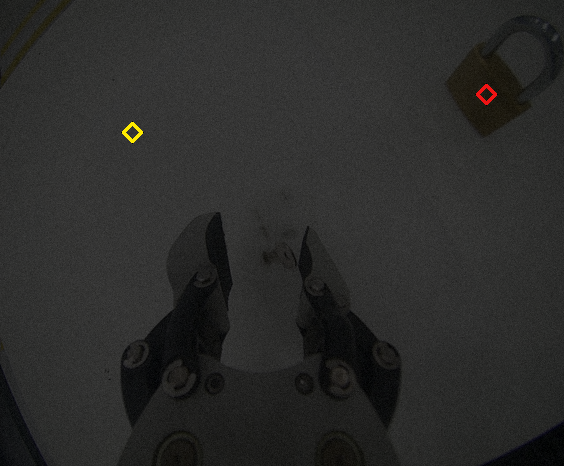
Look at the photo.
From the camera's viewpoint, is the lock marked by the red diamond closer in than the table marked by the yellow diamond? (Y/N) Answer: Y
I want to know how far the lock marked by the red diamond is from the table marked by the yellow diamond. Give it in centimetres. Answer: 26.0 centimeters
